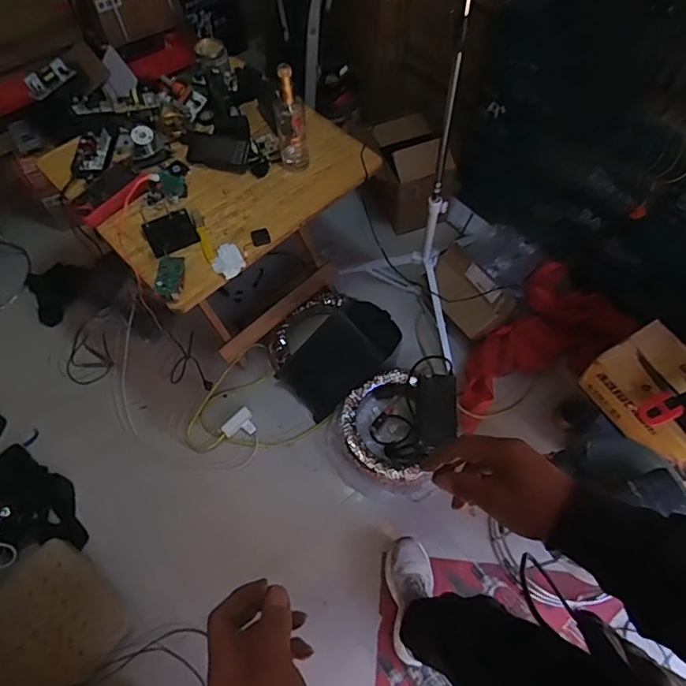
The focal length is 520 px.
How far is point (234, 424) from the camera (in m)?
1.556
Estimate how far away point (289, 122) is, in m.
1.203
